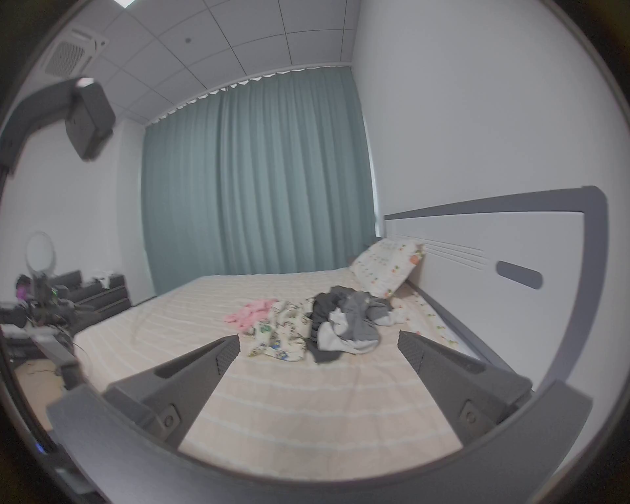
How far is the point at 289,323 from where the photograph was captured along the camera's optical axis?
0.636 m

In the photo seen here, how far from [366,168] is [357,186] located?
8.70 inches

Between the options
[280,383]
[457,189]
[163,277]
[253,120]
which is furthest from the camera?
[163,277]

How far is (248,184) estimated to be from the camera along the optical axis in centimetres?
172.9

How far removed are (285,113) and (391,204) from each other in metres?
1.562

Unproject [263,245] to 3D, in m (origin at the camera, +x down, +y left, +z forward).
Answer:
(-0.071, 0.566, 1.841)

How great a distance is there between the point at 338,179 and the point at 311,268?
997mm

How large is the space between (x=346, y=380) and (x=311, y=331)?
0.240 meters

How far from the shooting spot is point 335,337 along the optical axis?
1.736 feet

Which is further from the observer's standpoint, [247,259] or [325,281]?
[247,259]

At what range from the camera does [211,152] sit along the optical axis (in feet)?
5.498

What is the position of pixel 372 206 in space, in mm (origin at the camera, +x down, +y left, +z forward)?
(-482, -620, 1730)

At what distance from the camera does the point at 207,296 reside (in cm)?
112.0

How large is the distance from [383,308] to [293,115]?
2044mm

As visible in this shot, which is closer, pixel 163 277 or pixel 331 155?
pixel 331 155

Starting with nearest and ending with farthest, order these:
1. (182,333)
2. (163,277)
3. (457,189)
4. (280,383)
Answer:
(280,383)
(457,189)
(182,333)
(163,277)

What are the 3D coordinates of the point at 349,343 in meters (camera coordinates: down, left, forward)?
(0.304, -0.118, 0.520)

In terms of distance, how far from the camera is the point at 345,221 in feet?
5.884

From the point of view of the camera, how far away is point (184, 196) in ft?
5.855

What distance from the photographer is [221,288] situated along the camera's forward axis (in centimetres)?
128.9

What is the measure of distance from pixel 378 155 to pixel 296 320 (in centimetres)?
153.1

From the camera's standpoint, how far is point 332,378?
1.369 ft

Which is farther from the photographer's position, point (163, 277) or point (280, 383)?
point (163, 277)
